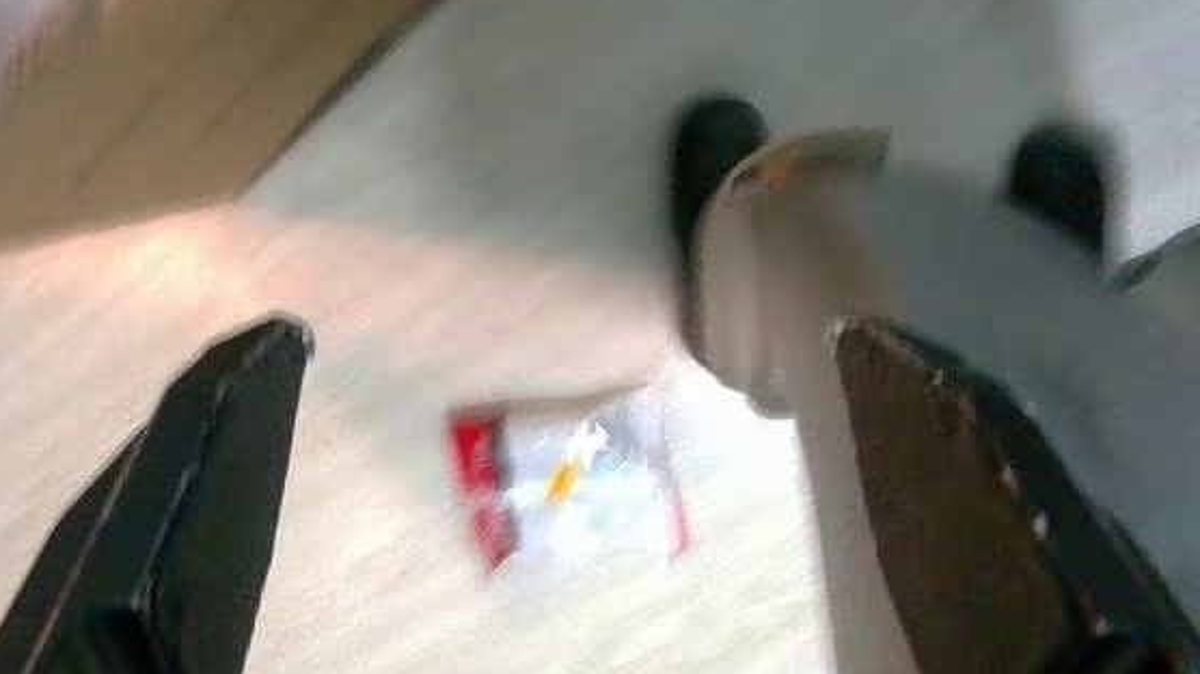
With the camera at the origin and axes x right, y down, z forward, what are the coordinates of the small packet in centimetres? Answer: 3.3, 15.8, 63.0
